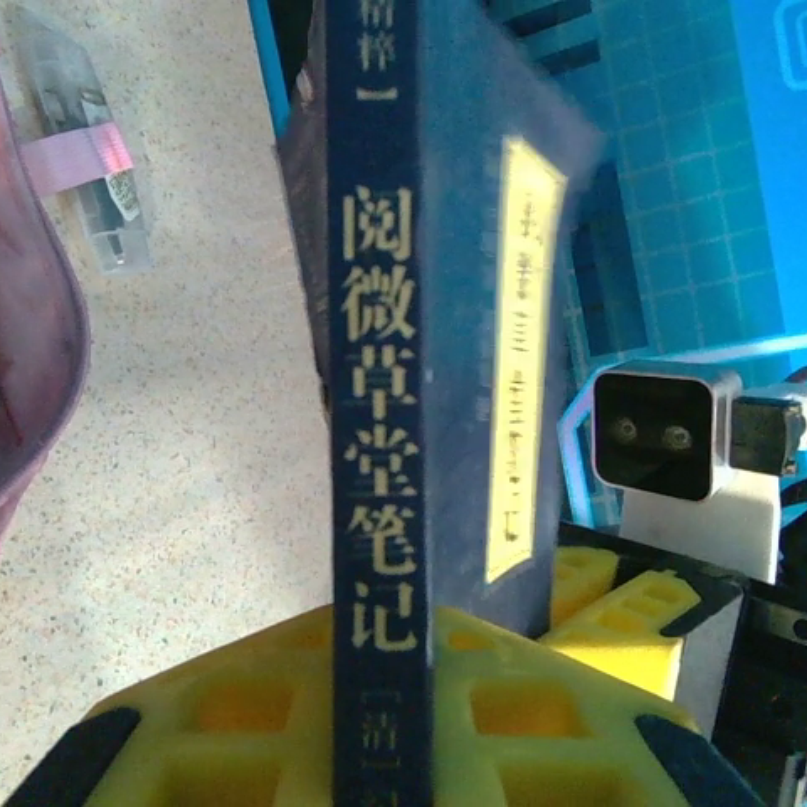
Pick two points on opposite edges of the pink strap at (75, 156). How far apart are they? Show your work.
True span ~ 2.7 cm
Opposite edges: (67, 131), (84, 182)
Span in pixels = sqrt((84 - 67)**2 + (182 - 131)**2) = 54 px
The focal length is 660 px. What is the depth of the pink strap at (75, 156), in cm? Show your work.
Distance = focal length * true span / span in pixels = 660 * 2.7 / 54 = 33.0 cm
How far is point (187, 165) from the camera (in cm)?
47.0
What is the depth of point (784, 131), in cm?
54.6
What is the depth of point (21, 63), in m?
0.335
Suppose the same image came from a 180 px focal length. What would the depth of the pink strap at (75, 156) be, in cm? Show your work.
Distance = focal length * true span / span in pixels = 180 * 2.7 / 54 = 9.0 cm
